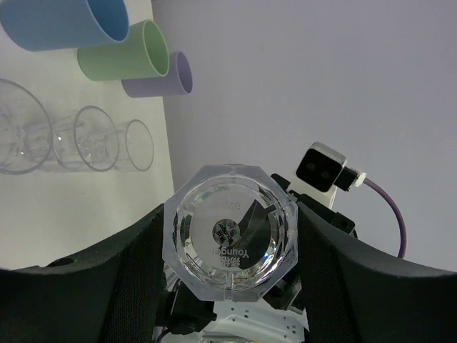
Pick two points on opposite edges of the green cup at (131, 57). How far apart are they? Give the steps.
Actual size ≈ 14.3 cm
Edges: (87, 76), (165, 43)
Apparent size = √((165 − 87)² + (76 − 43)²) = 85 px
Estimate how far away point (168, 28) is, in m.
0.797
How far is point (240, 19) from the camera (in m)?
0.754
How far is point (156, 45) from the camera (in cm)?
48.2
